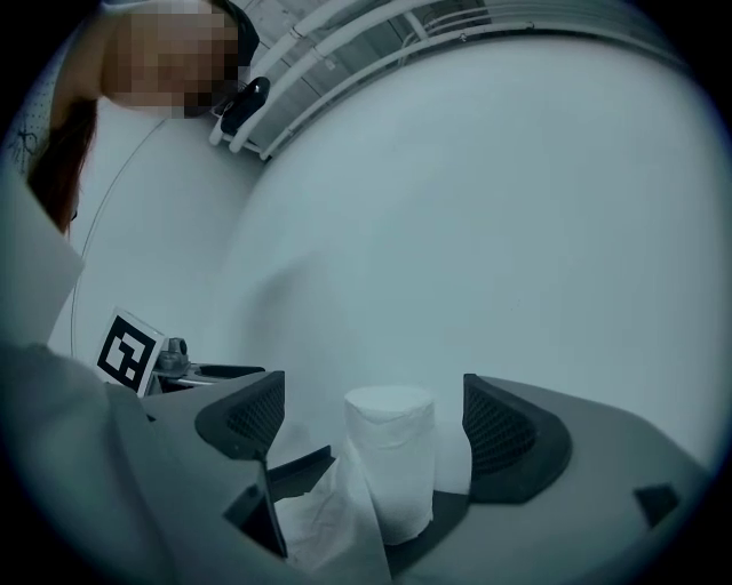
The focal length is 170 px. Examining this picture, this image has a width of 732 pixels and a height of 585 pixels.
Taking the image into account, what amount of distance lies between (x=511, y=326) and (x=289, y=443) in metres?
0.326

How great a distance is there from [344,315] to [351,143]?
434mm

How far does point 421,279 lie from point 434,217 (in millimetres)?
75

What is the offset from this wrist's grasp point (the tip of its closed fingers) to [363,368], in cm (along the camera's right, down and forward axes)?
(0.3, 3.1, 7.2)

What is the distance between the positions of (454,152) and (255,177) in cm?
154.1

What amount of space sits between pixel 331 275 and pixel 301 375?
0.151m

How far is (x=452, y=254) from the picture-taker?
0.520 feet

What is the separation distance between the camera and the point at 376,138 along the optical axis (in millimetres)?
303

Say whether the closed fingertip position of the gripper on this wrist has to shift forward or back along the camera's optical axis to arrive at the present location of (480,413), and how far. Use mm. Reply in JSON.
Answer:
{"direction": "back", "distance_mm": 48}

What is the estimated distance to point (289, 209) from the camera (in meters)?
0.424

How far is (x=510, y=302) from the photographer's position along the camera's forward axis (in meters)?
0.119

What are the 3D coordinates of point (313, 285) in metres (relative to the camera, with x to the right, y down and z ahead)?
(-0.083, -0.009, 0.264)

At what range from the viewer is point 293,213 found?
0.400 meters

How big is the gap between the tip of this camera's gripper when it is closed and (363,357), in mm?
78

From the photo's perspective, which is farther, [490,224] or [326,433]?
[326,433]

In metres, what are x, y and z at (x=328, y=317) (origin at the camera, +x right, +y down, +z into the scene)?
(-0.051, 0.035, 0.227)

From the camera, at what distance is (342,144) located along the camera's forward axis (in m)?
0.390

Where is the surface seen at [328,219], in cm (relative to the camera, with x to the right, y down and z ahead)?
(-6.8, -12.9, 29.5)

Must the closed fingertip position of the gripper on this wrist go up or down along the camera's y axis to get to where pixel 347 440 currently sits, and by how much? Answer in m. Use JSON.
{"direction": "down", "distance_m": 0.118}

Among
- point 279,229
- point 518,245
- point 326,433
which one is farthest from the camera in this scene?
point 279,229

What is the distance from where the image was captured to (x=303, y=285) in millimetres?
280

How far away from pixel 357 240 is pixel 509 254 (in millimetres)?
183

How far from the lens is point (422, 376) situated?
14.3 centimetres

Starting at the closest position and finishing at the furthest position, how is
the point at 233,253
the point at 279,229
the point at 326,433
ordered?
the point at 326,433 < the point at 279,229 < the point at 233,253

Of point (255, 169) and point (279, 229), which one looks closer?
point (279, 229)

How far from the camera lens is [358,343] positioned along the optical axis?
19.0cm

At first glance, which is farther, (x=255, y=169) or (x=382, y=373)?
(x=255, y=169)
